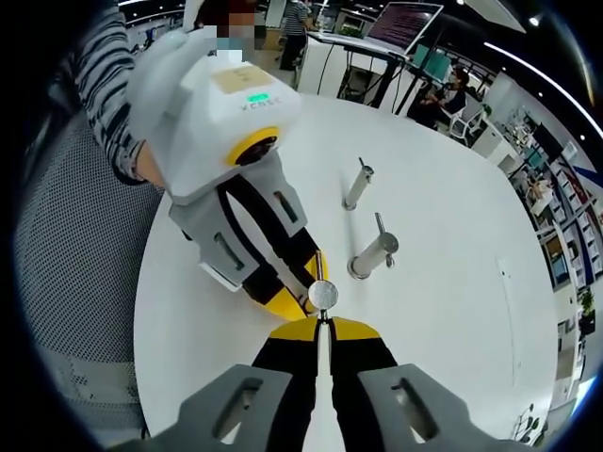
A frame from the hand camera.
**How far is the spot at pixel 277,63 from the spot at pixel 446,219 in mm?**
3991 mm.

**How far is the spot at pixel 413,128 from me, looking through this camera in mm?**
448 mm.

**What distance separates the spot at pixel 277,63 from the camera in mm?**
2681 mm.

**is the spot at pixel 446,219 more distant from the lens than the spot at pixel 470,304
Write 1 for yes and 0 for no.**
1

